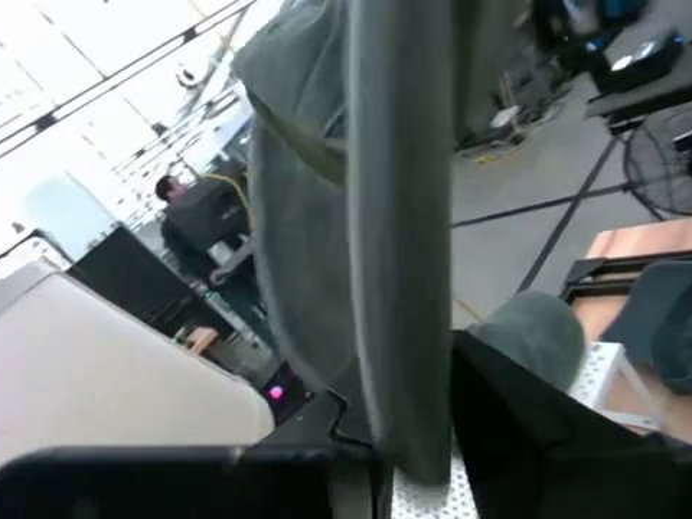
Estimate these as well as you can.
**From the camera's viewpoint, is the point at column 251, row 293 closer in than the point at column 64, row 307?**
No

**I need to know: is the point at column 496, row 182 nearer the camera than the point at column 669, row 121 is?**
No

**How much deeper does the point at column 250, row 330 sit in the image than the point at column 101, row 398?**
Around 3.12 meters

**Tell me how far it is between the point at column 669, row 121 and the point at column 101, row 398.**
Around 2.12 meters

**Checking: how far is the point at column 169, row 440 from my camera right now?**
Around 0.31 meters

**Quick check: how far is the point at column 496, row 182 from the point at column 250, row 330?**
Around 2.37 meters

